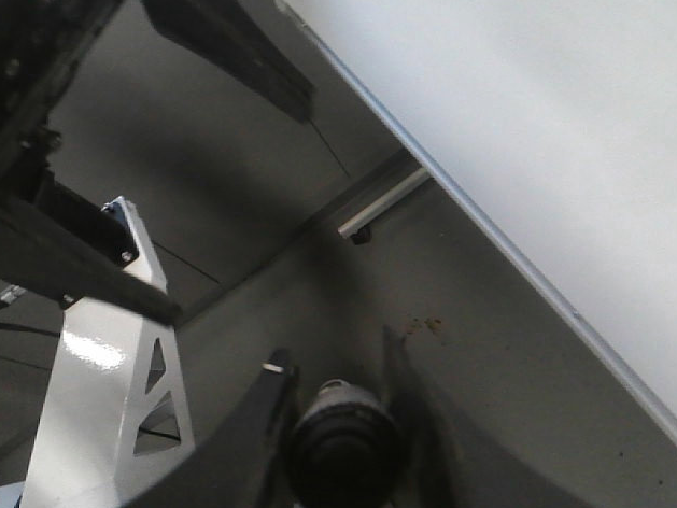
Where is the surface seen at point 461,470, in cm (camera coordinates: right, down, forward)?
(1.5, 2.7, 6.8)

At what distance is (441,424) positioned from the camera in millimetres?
80

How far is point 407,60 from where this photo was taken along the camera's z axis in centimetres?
51.8

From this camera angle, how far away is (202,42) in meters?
0.19

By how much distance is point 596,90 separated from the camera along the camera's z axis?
341mm

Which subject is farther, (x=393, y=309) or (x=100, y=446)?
(x=393, y=309)

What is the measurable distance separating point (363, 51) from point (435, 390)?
561 mm

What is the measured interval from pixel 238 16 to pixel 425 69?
35.2cm

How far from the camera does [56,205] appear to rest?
0.46 meters

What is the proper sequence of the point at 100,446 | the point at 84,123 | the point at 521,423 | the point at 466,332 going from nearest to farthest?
1. the point at 100,446
2. the point at 84,123
3. the point at 521,423
4. the point at 466,332

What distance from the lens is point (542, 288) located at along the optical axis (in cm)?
44.5

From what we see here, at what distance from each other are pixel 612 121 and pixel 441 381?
0.79 metres

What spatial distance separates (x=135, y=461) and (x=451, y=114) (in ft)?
1.51

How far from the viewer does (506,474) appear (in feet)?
0.23

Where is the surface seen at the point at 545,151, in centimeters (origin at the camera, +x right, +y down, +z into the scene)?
(15.4, -7.7, 39.6)

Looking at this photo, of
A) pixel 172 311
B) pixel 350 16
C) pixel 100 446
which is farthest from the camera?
pixel 350 16

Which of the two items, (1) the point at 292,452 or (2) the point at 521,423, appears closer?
(1) the point at 292,452

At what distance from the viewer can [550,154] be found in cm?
39.3

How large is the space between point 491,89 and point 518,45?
0.04 meters

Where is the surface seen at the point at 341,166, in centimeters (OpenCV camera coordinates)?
(0.7, -19.7, 118.2)

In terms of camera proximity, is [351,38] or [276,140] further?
[276,140]

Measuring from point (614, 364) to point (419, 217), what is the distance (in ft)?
2.80

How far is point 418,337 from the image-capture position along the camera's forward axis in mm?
1122
